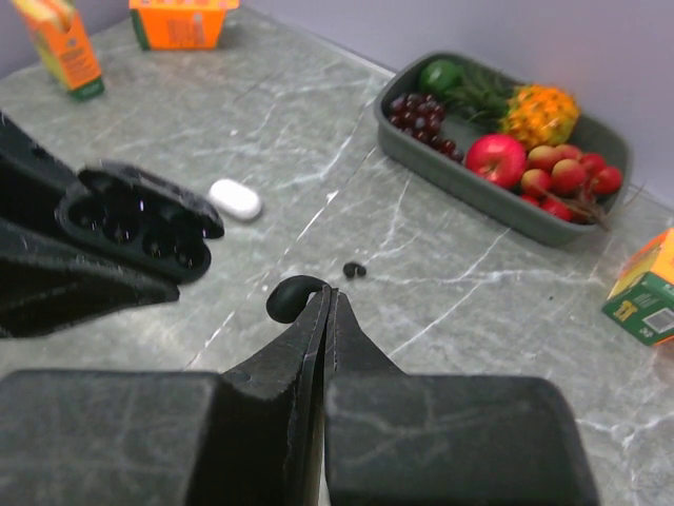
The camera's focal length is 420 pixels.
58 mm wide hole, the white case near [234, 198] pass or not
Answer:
Yep.
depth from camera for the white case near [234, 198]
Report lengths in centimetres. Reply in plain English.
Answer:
The camera sees the white case near [234, 198] at a depth of 50.3 cm.
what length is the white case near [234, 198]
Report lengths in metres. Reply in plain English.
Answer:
At full length, the white case near [234, 198] measures close to 0.069 m.
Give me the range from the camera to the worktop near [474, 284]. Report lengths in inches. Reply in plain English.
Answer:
The range from the camera to the worktop near [474, 284] is 20.0 in.
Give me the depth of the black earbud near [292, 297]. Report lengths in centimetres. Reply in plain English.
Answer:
Looking through the camera, the black earbud near [292, 297] is about 14.6 cm away.
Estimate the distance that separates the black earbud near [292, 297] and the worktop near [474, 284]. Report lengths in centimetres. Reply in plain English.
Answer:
The estimated distance from the worktop near [474, 284] to the black earbud near [292, 297] is 40.3 cm.
